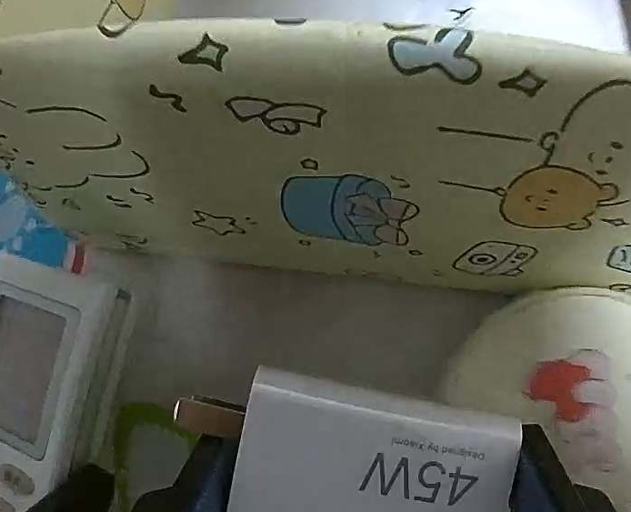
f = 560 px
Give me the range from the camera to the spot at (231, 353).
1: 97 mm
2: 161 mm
2
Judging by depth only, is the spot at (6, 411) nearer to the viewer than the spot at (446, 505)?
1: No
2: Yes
1
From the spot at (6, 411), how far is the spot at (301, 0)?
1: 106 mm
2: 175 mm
2
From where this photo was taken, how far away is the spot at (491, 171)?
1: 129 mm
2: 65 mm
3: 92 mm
3
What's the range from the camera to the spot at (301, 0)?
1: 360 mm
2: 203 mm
2
